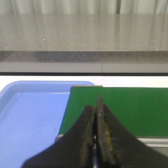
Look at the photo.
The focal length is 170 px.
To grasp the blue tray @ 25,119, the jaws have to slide left.
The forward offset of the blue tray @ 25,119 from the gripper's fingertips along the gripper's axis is 259 millimeters.
